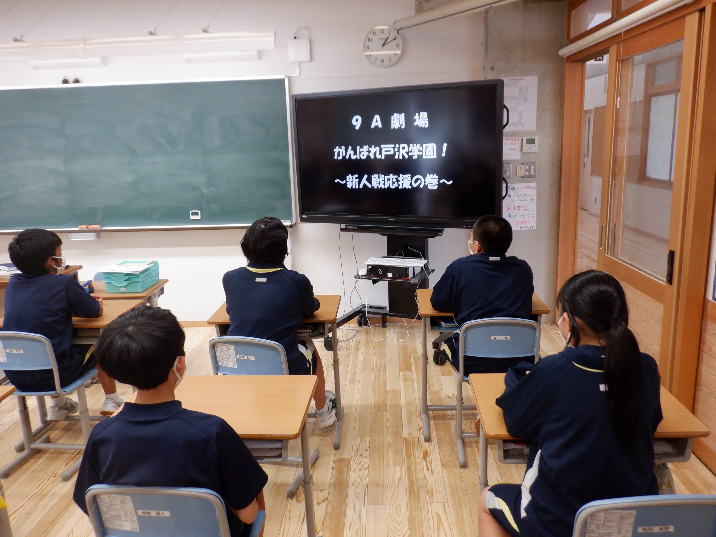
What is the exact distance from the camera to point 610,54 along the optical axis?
11.0 ft

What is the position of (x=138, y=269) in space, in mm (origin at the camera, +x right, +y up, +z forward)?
(-1400, -4, 3371)

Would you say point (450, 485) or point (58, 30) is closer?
point (450, 485)

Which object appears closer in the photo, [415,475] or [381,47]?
[415,475]

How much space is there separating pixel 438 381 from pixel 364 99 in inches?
84.2

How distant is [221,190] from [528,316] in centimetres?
290

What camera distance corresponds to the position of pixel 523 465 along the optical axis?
8.70 feet

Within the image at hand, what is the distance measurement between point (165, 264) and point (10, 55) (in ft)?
6.30

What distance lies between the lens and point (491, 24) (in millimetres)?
4090

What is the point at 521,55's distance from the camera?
4.13 meters

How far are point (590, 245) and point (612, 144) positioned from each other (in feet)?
8.93

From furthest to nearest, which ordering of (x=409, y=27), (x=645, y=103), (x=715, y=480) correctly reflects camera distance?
(x=409, y=27), (x=645, y=103), (x=715, y=480)

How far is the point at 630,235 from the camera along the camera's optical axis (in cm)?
321

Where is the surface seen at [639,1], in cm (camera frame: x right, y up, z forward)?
(156, 147, 292)

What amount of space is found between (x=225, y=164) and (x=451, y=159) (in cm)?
190

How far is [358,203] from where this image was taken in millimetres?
4211

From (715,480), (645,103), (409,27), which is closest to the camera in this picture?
(715,480)

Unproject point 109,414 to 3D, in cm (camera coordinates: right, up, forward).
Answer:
(-150, -88, 320)

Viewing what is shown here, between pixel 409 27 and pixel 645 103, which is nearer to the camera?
pixel 645 103

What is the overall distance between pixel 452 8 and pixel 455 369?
8.21ft

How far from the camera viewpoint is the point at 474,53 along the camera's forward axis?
419cm

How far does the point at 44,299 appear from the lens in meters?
2.58

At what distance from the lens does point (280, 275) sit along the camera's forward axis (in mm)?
2463
